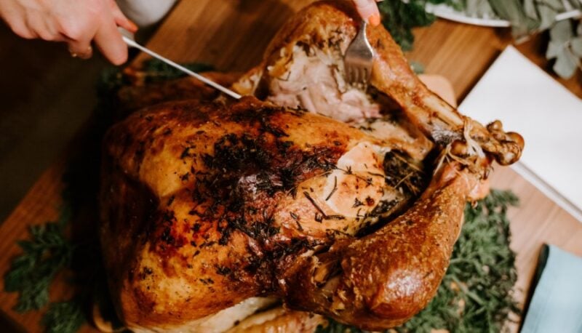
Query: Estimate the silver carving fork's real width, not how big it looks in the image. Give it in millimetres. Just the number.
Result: 29
